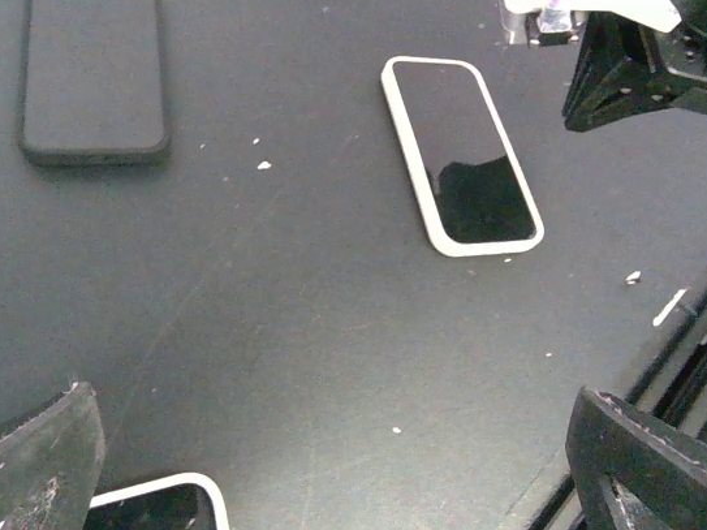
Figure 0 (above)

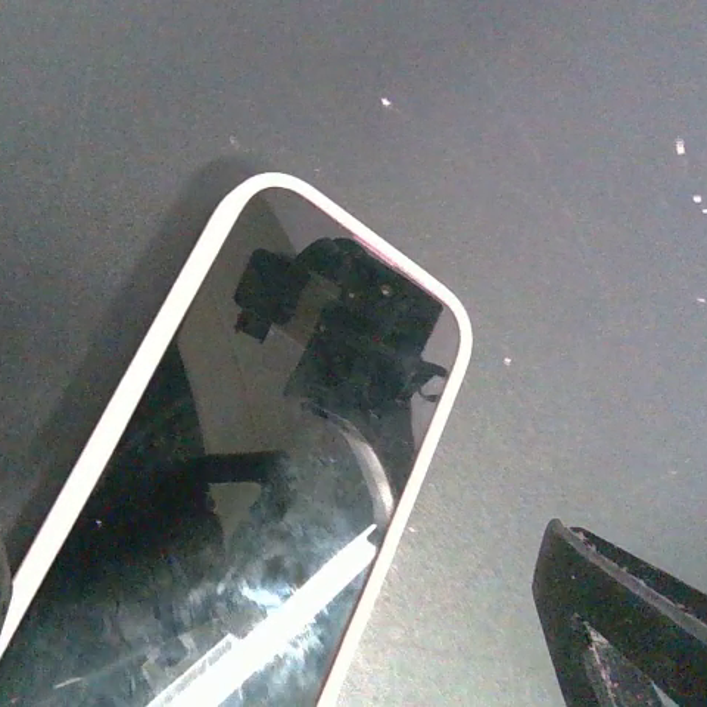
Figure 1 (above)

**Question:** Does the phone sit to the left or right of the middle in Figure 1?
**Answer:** Left.

